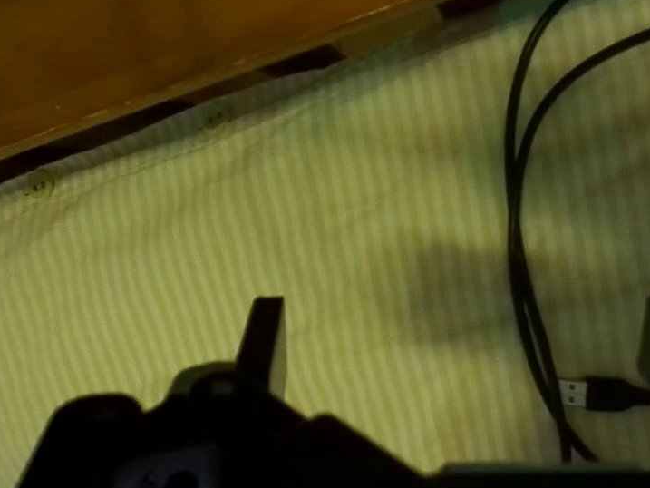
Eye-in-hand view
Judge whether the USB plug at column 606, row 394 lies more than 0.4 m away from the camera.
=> No
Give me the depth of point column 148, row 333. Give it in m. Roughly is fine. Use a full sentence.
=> The camera is separated from point column 148, row 333 by 0.37 m.
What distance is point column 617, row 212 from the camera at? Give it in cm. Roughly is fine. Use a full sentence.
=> The estimated depth of point column 617, row 212 from the camera is 29 cm.
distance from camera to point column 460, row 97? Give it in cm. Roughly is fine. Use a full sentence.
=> In camera coordinates, point column 460, row 97 has a depth of 31 cm.
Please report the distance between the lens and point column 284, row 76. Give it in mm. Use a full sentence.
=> The distance between the lens and point column 284, row 76 is 337 mm.
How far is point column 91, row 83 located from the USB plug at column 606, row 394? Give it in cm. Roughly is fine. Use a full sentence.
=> distance from point column 91, row 83 to the USB plug at column 606, row 394 is roughly 25 cm
